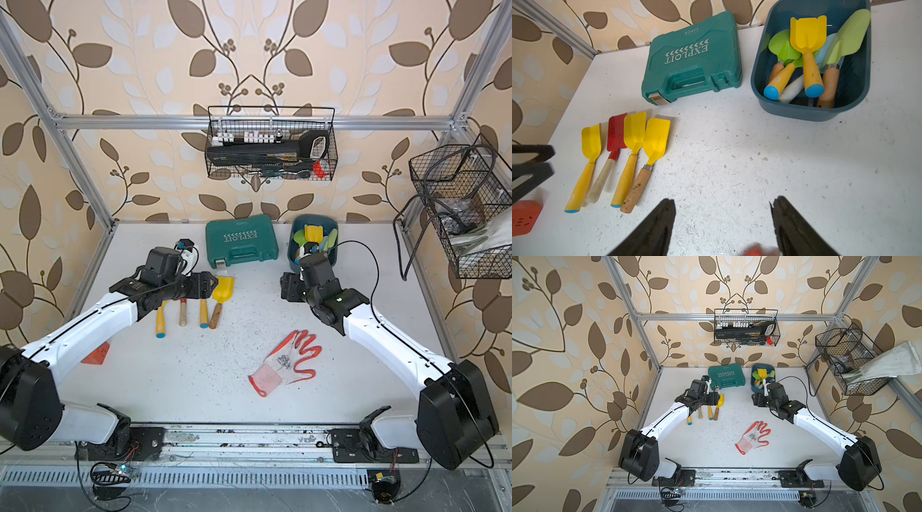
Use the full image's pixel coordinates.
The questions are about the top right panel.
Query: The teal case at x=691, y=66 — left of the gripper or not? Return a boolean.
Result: True
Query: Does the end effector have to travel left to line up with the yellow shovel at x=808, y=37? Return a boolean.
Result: False
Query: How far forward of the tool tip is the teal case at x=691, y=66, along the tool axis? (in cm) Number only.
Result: 28.1
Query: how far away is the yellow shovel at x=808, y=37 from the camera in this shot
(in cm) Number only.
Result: 28.7
